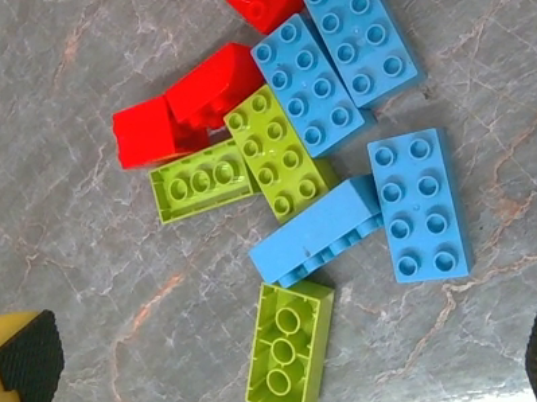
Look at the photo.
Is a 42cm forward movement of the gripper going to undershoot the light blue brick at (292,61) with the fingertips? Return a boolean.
False

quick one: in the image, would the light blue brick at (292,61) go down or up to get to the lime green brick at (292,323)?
Down

